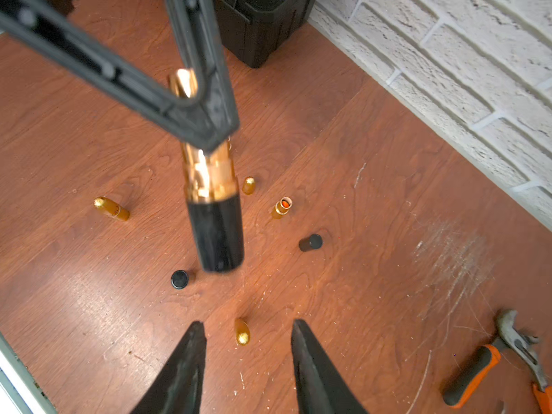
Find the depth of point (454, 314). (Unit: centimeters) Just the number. 39.6
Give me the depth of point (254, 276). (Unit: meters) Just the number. 0.345
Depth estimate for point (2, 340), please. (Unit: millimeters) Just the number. 262
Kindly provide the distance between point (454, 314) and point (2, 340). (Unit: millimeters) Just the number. 637
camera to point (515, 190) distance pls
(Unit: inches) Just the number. 19.7
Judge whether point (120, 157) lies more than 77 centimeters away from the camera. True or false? False.
